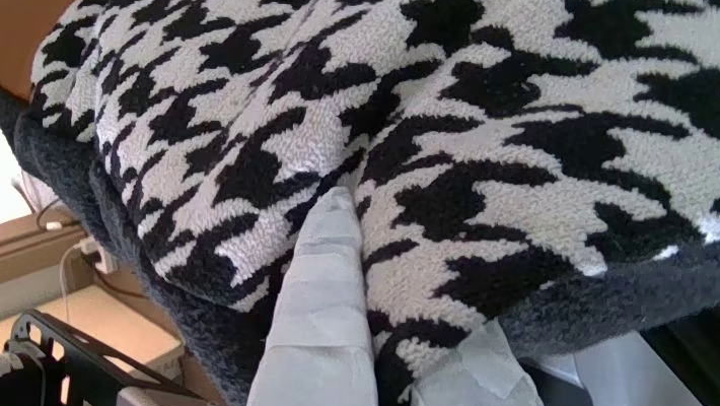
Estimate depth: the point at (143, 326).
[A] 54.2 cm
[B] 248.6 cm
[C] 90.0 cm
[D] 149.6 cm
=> [D] 149.6 cm
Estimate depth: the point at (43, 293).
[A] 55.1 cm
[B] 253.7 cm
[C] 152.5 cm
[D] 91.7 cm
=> [C] 152.5 cm
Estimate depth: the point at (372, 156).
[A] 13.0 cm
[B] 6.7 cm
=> [A] 13.0 cm
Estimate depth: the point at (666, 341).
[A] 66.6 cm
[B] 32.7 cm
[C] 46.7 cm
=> [C] 46.7 cm
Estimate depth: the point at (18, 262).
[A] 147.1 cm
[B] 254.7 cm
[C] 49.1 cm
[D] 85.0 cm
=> [A] 147.1 cm
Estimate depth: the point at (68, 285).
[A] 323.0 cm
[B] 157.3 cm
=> [B] 157.3 cm
